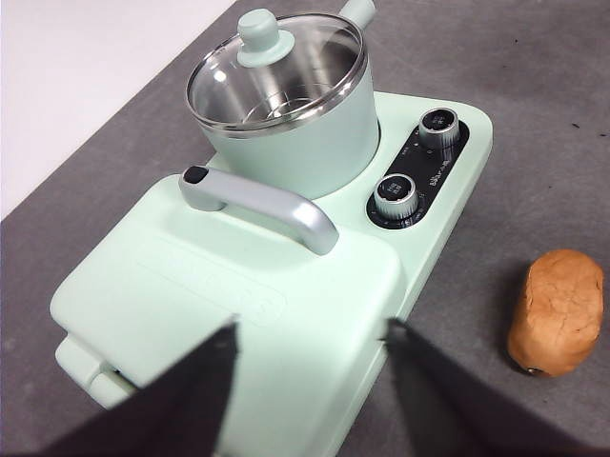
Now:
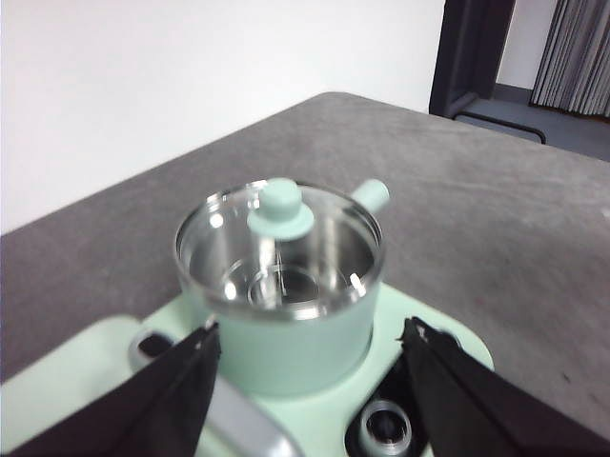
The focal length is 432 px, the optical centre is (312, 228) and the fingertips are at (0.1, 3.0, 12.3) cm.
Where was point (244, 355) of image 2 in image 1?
[272, 167]
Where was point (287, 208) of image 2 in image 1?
[265, 34]
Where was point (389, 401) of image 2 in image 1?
[396, 173]
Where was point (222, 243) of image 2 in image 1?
[233, 97]
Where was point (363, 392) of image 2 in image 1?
[377, 176]
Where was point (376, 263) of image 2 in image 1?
[358, 58]
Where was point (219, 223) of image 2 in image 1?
[223, 77]
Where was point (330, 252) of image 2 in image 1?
[321, 76]
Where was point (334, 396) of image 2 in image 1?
[354, 184]
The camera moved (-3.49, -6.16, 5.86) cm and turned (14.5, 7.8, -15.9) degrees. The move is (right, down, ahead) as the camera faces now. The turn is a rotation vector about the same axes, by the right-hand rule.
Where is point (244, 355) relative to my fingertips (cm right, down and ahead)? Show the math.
Match in image 1: (272, 167)
Lens distortion: small
With the camera's turn undone = (272, 167) rotated by (-14.5, -7.8, 15.9) degrees = (216, 259)
Disparity in y = 259 − 355 = -96 px
Pixels from centre = 259 − 228 = 31 px
Depth = (focal length × move down − pixels from centre × move ahead) / disparity = (432 × (-6.16) − 31 × 5.86) / (-96) = (-2661.12 − 181.66) / (-96) = -2842.78 / (-96) = 29.6 cm
Right of the camera = (x − centre x) × depth / focal length = (244 − 312) × 29.6 / 432 = -4.7 cm
Down from the camera = (y − centre y) × depth / focal length = (355 − 228) × 29.6 / 432 = 8.7 cm
Offset = (right, down, depth) − fingertips = (-4.7, 8.7, 29.6) − (0.1, 3.0, 12.3) = (-4.8, 5.7, 17.3) cm
Between the fingers? no
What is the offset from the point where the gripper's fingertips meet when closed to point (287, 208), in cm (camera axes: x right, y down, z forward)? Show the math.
Match in image 1: (265, 34)
Lens distortion: small
With the camera's turn undone = (265, 34) rotated by (-14.5, -7.8, 15.9) degrees = (248, 138)
Disparity in y = 138 − 208 = -70 px
Pixels from centre = 138 − 228 = -90 px
Depth = (focal length × move down − pixels from centre × move ahead) / disparity = (432 × (-6.16) − (-90) × 5.86) / (-70) = (-2661.12 − (-527.4)) / (-70) = -2133.72 / (-70) = 30.5 cm
Right of the camera = (x − centre x) × depth / focal length = (287 − 312) × 30.5 / 432 = -1.8 cm
Down from the camera = (y − centre y) × depth / focal length = (208 − 228) × 30.5 / 432 = -1.4 cm
Offset = (right, down, depth) − fingertips = (-1.8, -1.4, 30.5) − (0.1, 3.0, 12.3) = (-1.9, -4.4, 18.2) cm
Between the fingers? no
